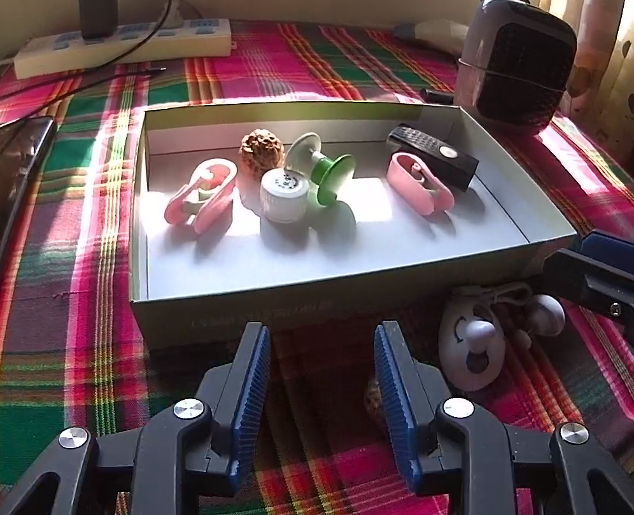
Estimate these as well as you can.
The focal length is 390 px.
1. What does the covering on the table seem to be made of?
Woven fabric
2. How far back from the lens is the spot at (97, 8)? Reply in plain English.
The photo places the spot at (97, 8) at a depth of 306 mm.
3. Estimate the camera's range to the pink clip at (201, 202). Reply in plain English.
Seen from the camera, the pink clip at (201, 202) lies at a depth of 200 mm.
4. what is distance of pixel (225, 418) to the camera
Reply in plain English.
The depth at pixel (225, 418) is 78 mm.
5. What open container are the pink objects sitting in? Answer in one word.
Box
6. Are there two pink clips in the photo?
Yes, there are two.
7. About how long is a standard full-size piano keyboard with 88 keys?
A full 88-key piano keyboard is about 1.2 metres long.
